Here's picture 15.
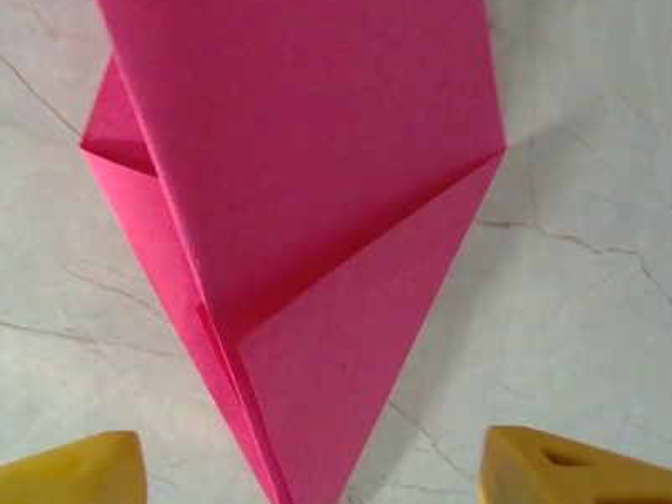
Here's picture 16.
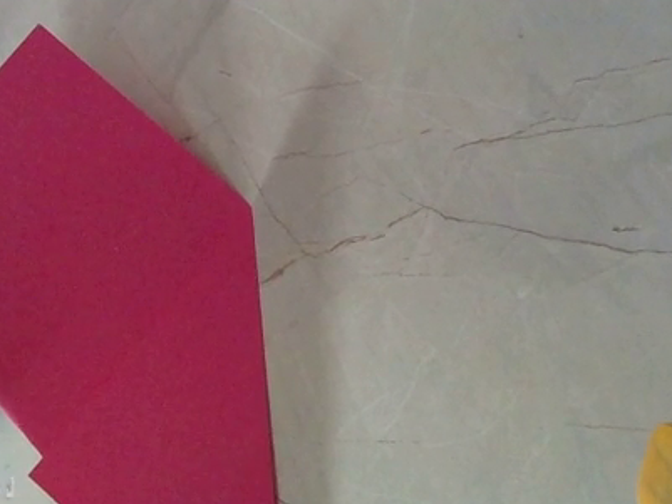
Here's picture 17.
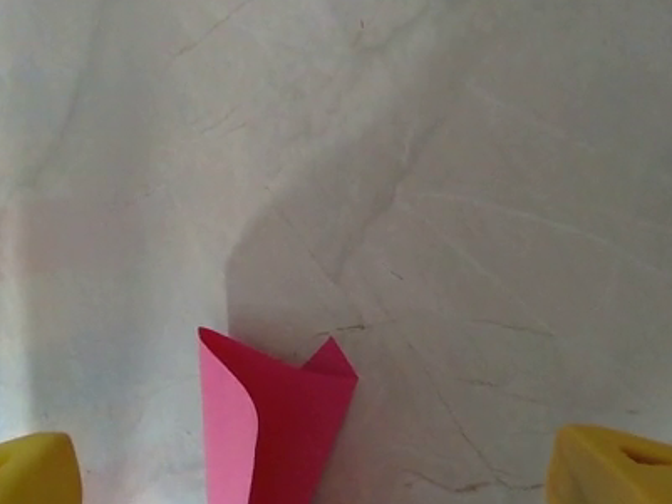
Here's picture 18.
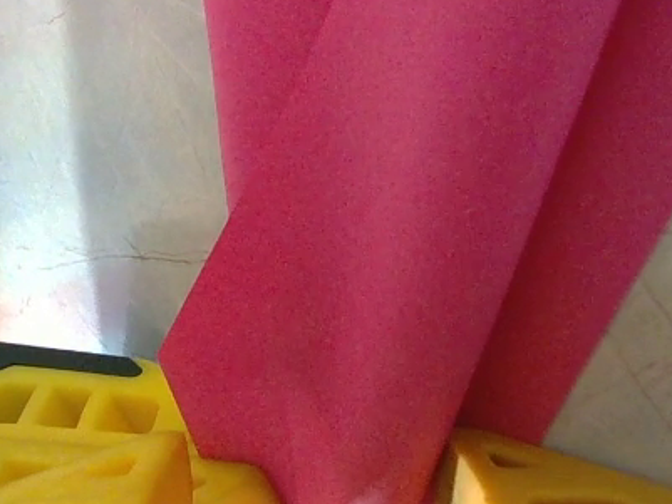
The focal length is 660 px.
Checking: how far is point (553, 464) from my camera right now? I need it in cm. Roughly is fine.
8
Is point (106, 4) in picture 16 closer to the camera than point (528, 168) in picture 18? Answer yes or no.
no
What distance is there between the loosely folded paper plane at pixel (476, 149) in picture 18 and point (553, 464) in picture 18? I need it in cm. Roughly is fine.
4
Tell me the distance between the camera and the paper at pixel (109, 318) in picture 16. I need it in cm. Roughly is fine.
19
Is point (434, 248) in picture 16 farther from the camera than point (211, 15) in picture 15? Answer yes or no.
yes
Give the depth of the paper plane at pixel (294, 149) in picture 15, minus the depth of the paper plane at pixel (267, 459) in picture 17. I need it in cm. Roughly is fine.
-8
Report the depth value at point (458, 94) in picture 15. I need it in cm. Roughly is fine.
16
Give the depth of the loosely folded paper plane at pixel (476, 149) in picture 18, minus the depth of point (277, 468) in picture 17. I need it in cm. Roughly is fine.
-15
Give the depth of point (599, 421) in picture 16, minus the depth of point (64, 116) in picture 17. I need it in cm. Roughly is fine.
-20
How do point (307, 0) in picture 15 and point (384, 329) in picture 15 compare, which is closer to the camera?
point (307, 0) in picture 15
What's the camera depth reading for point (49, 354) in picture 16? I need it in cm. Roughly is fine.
19
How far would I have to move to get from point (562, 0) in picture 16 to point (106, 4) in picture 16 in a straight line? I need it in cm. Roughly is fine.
16
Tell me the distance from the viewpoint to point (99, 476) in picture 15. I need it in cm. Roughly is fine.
8
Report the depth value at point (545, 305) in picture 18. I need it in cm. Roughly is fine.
8
